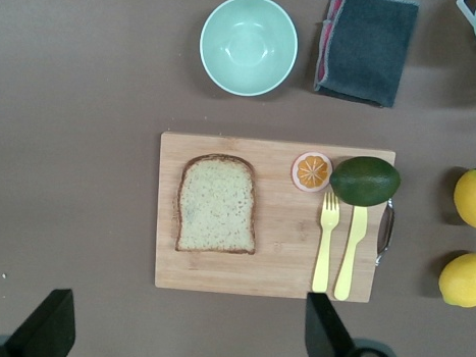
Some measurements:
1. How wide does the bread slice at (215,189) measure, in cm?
It's about 11.2 cm across.
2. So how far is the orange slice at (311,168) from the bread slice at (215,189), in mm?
The distance is about 139 mm.
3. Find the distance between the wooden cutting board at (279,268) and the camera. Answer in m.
About 0.595 m.
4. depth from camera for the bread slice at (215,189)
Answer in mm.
I'd say 567 mm.
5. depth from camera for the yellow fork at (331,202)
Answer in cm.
I'd say 56.3 cm.
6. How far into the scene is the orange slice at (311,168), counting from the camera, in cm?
The depth is 55.5 cm.
